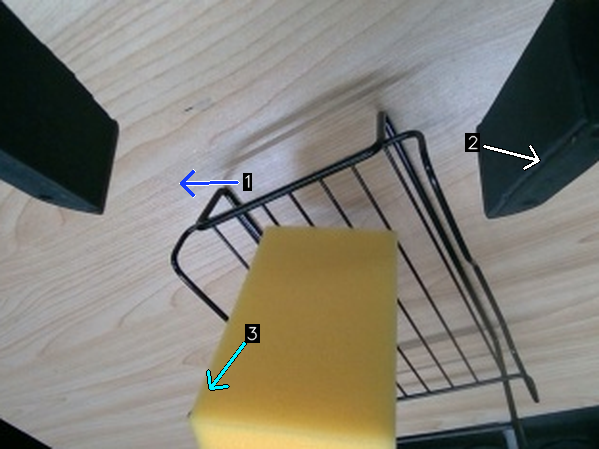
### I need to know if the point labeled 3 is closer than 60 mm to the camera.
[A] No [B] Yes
A

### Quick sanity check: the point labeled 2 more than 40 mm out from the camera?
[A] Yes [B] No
A

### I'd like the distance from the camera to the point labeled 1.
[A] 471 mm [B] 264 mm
B

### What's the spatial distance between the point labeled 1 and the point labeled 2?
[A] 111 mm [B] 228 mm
B

